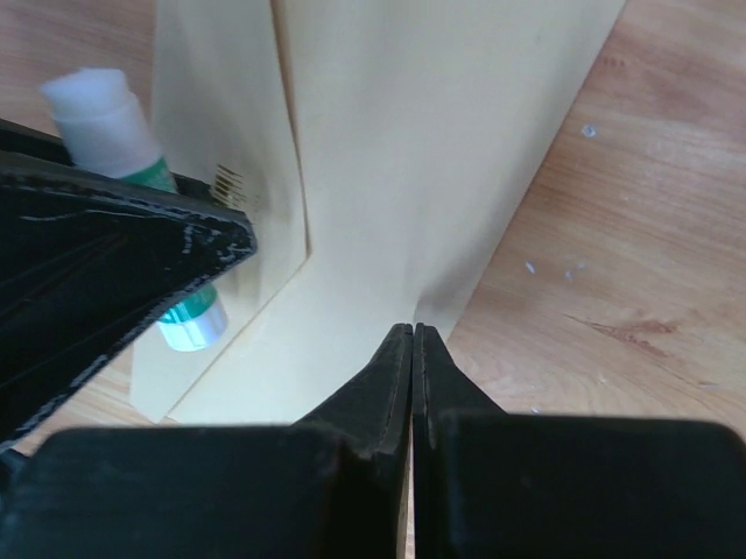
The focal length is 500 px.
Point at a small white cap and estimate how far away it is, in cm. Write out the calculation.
Pixel: (192, 334)
Edges: (167, 340), (226, 316)
Size in pixels = sqrt((226 - 167)**2 + (340 - 316)**2) = 64 px
Actual size ~ 1.8 cm
Depth = focal length * actual size / size in pixels = 500 * 1.8 / 64 = 14.1 cm
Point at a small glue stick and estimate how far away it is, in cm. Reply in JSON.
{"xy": [110, 142], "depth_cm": 10.9}
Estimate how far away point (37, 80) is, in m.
0.155
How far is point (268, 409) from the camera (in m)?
0.200
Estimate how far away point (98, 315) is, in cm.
11.6
